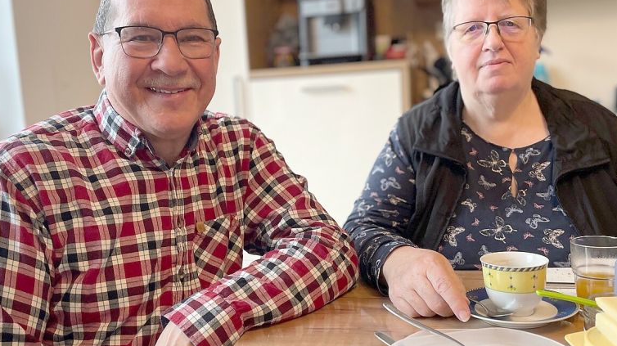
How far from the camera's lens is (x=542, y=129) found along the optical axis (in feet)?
4.77

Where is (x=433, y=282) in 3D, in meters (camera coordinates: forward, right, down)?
(0.97, 0.20, 0.17)

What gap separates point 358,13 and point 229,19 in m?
0.60

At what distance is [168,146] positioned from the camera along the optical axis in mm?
1176

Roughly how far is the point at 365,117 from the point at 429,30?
780mm

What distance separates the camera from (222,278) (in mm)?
1066

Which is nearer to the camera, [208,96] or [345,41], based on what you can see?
[208,96]

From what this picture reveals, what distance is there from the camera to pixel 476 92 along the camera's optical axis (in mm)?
1439

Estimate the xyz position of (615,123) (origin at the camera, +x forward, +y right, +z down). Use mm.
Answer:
(1418, 716, -115)

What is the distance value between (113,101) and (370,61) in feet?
6.19

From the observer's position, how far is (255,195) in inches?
50.0

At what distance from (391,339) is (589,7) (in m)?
2.70

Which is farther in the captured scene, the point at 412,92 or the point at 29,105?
the point at 412,92

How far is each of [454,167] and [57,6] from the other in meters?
1.92

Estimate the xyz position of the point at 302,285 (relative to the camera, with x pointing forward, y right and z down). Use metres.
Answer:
(1.03, -0.01, 0.19)

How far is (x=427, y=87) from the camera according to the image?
10.5 feet

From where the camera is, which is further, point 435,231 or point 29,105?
point 29,105

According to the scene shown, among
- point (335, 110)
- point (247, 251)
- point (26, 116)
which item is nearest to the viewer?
point (247, 251)

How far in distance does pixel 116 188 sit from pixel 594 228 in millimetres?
982

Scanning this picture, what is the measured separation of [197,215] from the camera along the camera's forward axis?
1.18m

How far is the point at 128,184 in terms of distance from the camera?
3.60ft

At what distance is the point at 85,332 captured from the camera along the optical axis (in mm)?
1036

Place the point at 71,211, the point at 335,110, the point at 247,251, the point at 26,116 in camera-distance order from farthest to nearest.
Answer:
the point at 335,110
the point at 26,116
the point at 247,251
the point at 71,211
